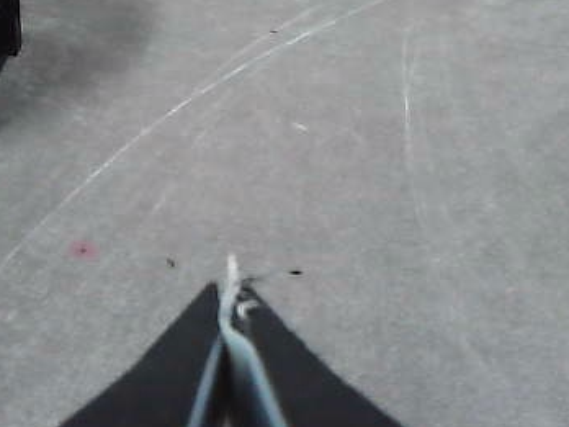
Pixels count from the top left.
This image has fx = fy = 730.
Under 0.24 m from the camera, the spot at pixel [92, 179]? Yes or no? no
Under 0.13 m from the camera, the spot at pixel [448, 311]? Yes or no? no
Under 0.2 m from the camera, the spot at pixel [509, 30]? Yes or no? no
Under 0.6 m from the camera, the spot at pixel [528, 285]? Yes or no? yes
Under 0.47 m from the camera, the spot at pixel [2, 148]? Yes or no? yes
